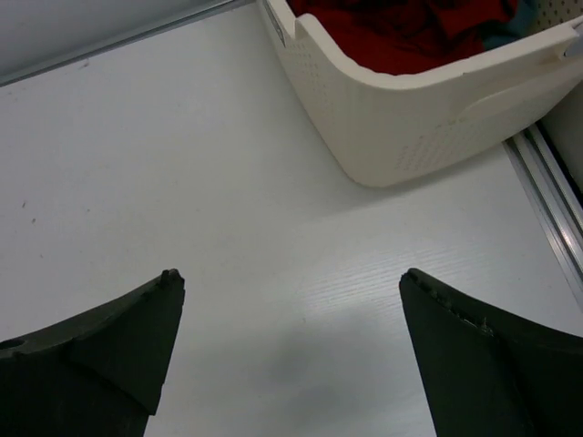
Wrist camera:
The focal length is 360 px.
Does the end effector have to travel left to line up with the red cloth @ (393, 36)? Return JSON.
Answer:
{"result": false}
